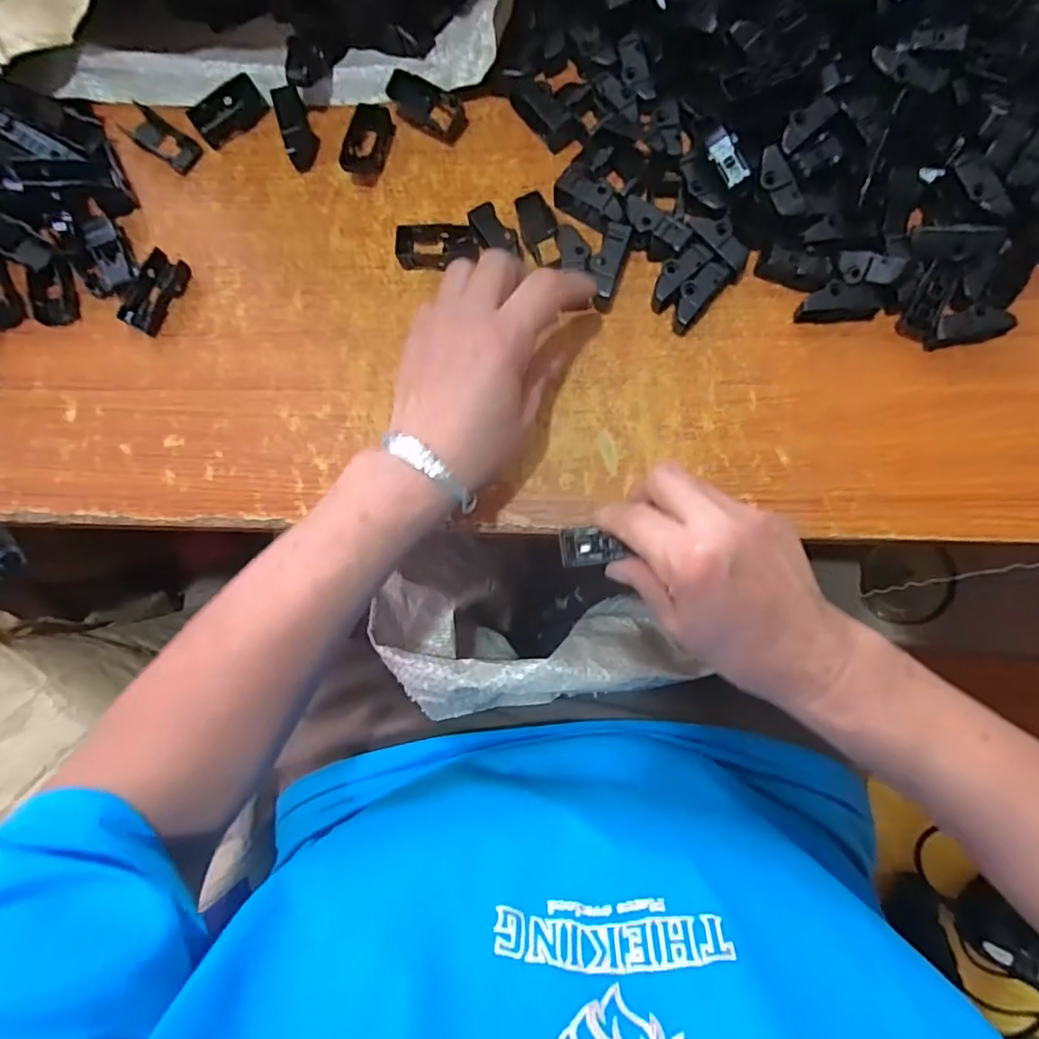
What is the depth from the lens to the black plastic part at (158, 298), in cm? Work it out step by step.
Edge pixels: (180, 260), (138, 331)
Real span parallel to the image plane ≈ 5.6 cm
Span in pixels = √((180 − 138)² + (331 − 260)²) = 82 px
Focal length ≈ 600 px
Depth = focal length × real span ÷ span in pixels = 600 × 5.6 ÷ 82 = 41.0 cm
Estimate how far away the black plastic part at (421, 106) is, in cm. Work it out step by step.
Edge pixels: (386, 86), (466, 128)
Real span parallel to the image plane ≈ 6.1 cm
Span in pixels = √((466 − 386)² + (128 − 86)²) = 90 px
Depth = focal length × real span ÷ span in pixels = 600 × 6.1 ÷ 90 = 40.7 cm
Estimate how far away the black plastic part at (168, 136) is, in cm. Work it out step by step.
Edge pixels: (135, 107), (203, 154)
Real span parallel to the image plane ≈ 5.7 cm
Span in pixels = √((203 − 135)² + (154 − 107)²) = 83 px
Depth = focal length × real span ÷ span in pixels = 600 × 5.7 ÷ 83 = 41.2 cm
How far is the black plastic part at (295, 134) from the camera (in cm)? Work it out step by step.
Edge pixels: (280, 86), (311, 169)
Real span parallel to the image plane ≈ 6.0 cm
Span in pixels = √((311 − 280)² + (169 − 86)²) = 89 px
Depth = focal length × real span ÷ span in pixels = 600 × 6.0 ÷ 89 = 40.4 cm
